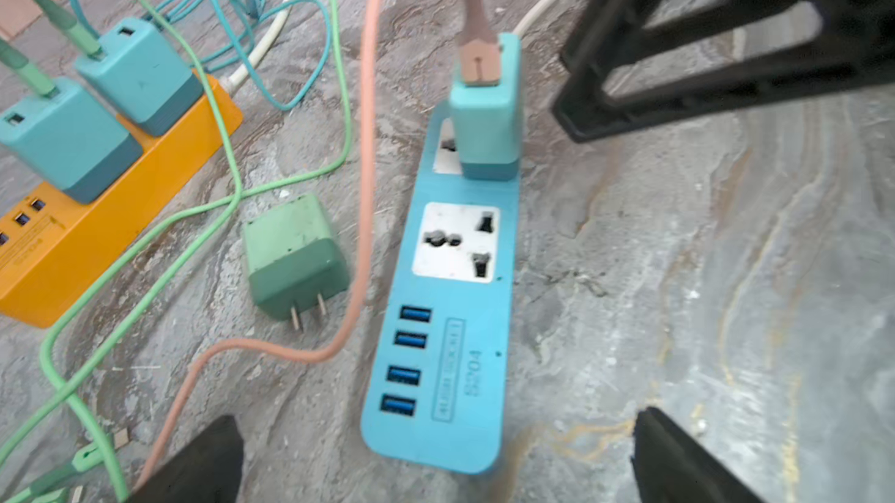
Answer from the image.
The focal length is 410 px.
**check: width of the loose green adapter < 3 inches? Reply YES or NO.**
YES

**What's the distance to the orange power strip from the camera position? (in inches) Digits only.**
8

